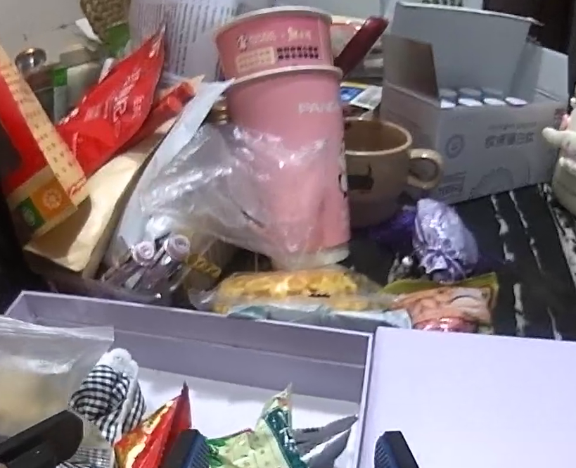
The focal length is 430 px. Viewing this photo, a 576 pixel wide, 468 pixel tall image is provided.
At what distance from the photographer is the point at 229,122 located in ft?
0.867

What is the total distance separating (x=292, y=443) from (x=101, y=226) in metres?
0.197

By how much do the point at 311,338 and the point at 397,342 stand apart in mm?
42

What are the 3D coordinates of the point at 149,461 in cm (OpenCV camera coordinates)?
(-5.6, 8.7, 14.7)

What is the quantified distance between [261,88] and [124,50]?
277 millimetres

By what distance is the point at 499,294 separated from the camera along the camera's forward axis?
0.989 ft

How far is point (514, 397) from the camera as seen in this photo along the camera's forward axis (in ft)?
0.505

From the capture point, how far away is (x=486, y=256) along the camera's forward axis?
0.340 metres

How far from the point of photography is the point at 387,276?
322 millimetres

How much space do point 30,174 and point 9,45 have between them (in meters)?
0.377

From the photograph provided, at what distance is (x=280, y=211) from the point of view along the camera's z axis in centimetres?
25.3

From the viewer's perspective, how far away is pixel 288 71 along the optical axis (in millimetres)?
263

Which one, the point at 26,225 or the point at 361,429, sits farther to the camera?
the point at 26,225

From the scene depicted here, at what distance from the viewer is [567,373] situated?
0.159 metres

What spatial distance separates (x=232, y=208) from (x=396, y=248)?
0.543ft

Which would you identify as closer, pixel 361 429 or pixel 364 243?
pixel 361 429

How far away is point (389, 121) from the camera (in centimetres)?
39.7

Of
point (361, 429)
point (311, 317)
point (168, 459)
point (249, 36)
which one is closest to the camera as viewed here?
point (168, 459)

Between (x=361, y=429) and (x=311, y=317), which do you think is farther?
(x=311, y=317)

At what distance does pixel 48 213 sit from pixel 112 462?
156 millimetres

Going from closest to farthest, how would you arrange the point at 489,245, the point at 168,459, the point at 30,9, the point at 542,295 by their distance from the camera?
the point at 168,459 → the point at 542,295 → the point at 489,245 → the point at 30,9

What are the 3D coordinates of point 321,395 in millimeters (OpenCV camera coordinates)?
(19, 89, 228)

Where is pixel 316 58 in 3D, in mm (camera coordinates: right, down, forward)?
(19, -119, 274)
